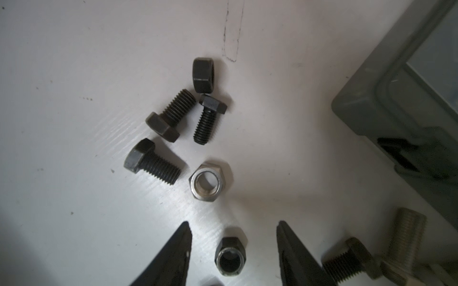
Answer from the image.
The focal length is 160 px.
The gripper needs to line up with the silver nut seen at (206, 181); what side-to-side move does that take? Reply in plain English. Answer: Around 0.020 m left.
Please estimate the fingertips' distance from the silver bolt seen at (406, 237). Reply in plain English. Answer: I'd put it at 0.134 m.
Gripper-to-black nut seen at (230, 256) alignment offset, please. Reply in plain English. Answer: 0.001 m left and 0.038 m down, then it's aligned.
